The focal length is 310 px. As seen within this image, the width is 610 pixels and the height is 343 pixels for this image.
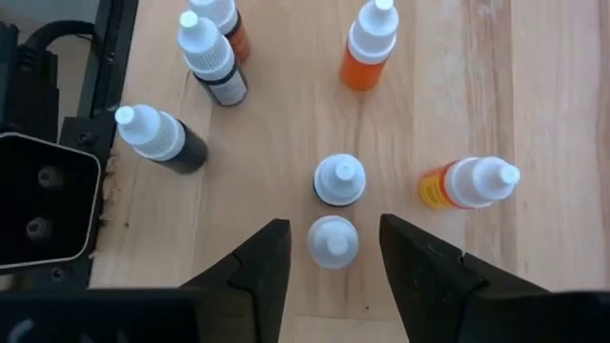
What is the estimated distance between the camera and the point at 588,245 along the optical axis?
13.2cm

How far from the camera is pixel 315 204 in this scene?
0.136 meters

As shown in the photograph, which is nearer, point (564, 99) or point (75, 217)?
point (75, 217)

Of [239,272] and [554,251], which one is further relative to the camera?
[554,251]

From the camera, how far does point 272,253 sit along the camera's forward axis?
7.5 centimetres

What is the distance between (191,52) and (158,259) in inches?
3.42

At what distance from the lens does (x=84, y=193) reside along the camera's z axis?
0.122 m

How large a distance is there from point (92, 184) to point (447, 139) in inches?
6.04

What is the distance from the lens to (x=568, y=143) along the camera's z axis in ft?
0.458

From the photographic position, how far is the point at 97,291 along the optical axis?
3.6 centimetres

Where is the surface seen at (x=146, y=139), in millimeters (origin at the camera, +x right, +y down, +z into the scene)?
(-52, -11, 100)

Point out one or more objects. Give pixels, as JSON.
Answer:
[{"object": "upright white-capped bottle", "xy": [333, 239]}]

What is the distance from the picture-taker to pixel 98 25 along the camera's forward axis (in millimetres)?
151

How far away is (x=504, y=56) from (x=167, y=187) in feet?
0.553

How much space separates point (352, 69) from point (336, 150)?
3.5cm

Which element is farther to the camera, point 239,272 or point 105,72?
point 105,72

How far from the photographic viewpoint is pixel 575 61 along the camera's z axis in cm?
14.5

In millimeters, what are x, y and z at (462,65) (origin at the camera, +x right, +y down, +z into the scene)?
(74, -51, 146)
